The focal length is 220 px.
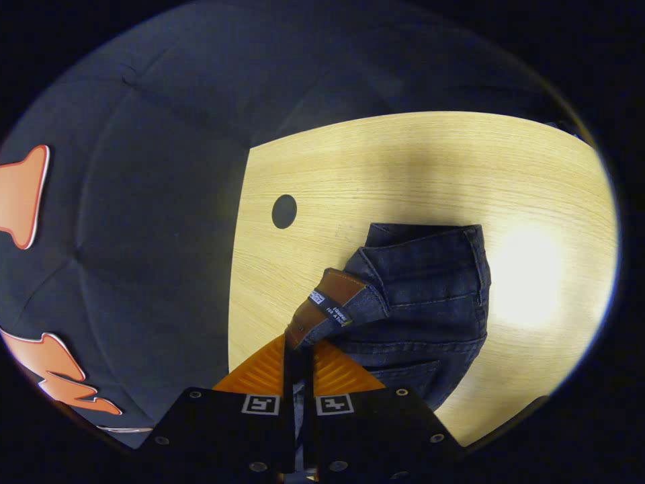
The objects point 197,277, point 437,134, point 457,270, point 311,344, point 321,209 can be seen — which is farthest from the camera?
point 197,277

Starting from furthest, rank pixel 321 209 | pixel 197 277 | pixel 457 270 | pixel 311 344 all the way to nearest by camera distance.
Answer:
pixel 197 277
pixel 321 209
pixel 457 270
pixel 311 344

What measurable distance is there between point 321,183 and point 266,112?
296mm

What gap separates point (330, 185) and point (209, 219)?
0.251 m

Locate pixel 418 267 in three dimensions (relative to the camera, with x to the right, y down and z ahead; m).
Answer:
(0.086, 0.024, 0.177)

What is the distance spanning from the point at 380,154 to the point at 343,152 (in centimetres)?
6.0

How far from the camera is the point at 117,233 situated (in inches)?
9.10

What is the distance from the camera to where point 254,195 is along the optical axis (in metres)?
0.402

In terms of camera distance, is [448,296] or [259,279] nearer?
[448,296]

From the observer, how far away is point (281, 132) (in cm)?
46.0

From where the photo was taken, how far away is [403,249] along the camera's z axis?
18.6 centimetres

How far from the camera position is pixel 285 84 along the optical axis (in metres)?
0.375

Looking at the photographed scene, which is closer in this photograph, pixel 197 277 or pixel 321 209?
pixel 321 209

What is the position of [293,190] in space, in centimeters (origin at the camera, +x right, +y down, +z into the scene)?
(-4.7, -9.7, 34.5)

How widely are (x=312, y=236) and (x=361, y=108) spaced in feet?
1.422

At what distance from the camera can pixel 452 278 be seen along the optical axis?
0.159 meters

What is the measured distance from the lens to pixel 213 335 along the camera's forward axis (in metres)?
0.441

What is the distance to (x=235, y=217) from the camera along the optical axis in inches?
17.03

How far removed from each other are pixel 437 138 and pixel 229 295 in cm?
52.1

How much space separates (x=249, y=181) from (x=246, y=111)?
0.195 meters

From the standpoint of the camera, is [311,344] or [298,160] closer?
[311,344]

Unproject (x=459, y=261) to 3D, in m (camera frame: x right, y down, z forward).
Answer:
(0.120, 0.017, 0.159)

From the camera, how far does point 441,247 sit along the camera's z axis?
17.0 centimetres
